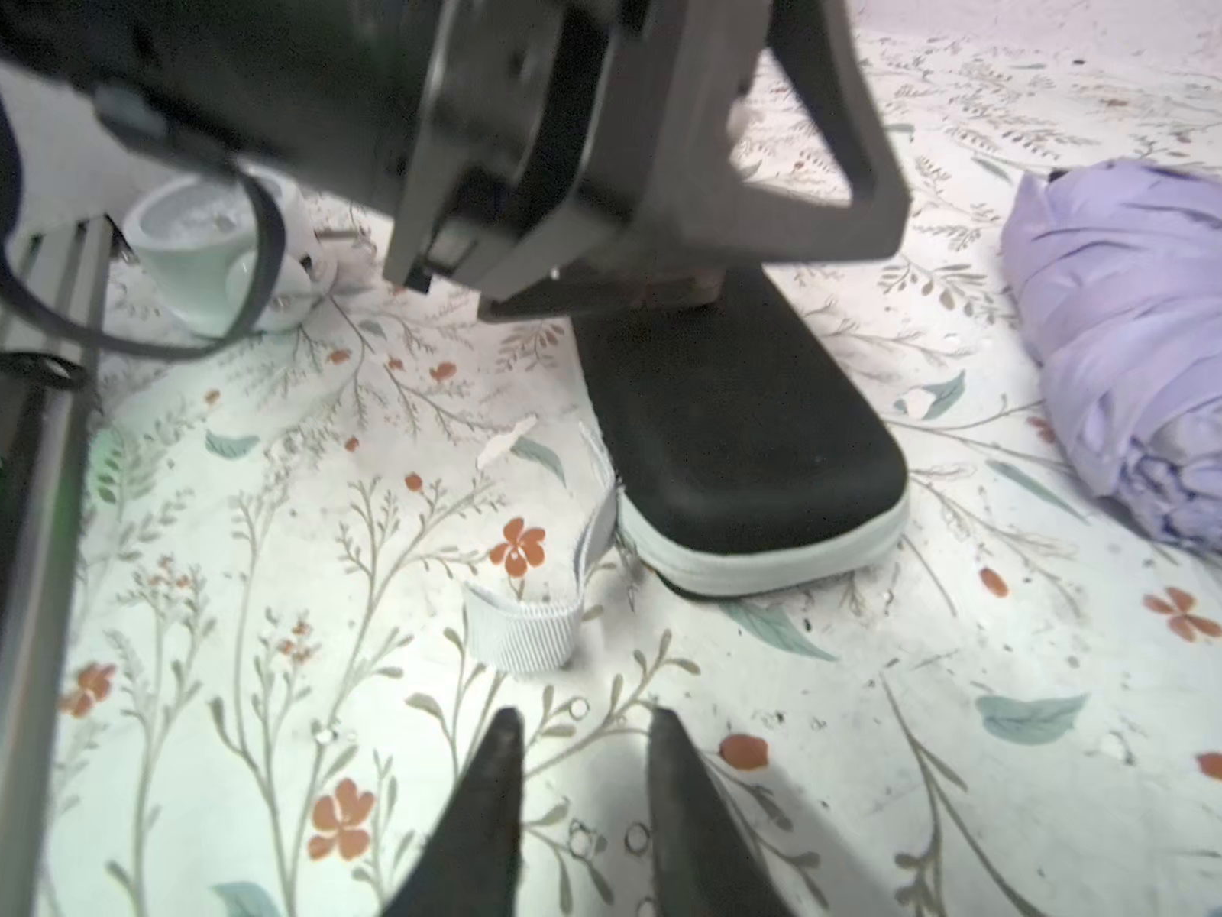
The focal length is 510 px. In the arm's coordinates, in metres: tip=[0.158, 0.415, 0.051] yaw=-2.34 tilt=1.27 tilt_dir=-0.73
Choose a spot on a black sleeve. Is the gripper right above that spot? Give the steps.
Black sleeve: pixel (739, 443)
Going straight down, the gripper lands at: (606, 798)
Offset right in the image ≈ 0.041 m
Offset up in the image ≈ 0.067 m
Image right, in the arm's axes = (cos(yaw), sin(yaw)) = (cos(-2.34), sin(-2.34)) = (-0.696, -0.718)
Image up, in the arm's axes = (-sin(yaw), cos(yaw)) = (0.718, -0.696)
Move = offset right × image right + offset up × image up = 0.041 × (-0.696, -0.718) + 0.067 × (0.718, -0.696) = (0.020, -0.076) m
New position = tip + move = (0.158, 0.415) + (0.020, -0.076) = (0.178, 0.339) m
Length of the move = √(0.020² + (-0.076)²) = 0.079 m
Lined up (within 0.02 m)? 0.079 ≥ 0.02, so no
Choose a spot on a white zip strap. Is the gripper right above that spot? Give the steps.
White zip strap: pixel (531, 628)
Going straight down, the gripper lands at: (606, 798)
Offset right in the image ≈ -0.017 m
Offset up in the image ≈ 0.031 m
Image right, in the arm's axes = (cos(yaw), sin(yaw)) = (cos(-2.34), sin(-2.34)) = (-0.696, -0.718)
Image up, in the arm's axes = (-sin(yaw), cos(yaw)) = (0.718, -0.696)
Move = offset right × image right + offset up × image up = -0.017 × (-0.696, -0.718) + 0.031 × (0.718, -0.696) = (0.034, -0.009) m
New position = tip + move = (0.158, 0.415) + (0.034, -0.009) = (0.192, 0.406) m
Length of the move = √(0.034² + (-0.009)²) = 0.035 m
Lined up (within 0.02 m)? 0.035 ≥ 0.02, so no
